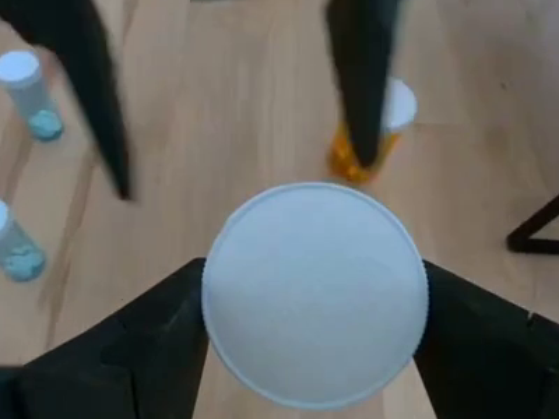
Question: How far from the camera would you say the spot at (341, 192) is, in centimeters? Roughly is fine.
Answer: 10 cm

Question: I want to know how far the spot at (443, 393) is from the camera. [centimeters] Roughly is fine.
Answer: 9 cm

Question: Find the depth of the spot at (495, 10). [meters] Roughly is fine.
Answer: 0.44 m

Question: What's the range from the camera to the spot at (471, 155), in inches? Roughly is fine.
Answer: 14 in

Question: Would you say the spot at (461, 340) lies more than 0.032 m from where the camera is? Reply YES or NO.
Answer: YES

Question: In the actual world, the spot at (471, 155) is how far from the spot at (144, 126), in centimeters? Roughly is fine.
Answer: 25 cm

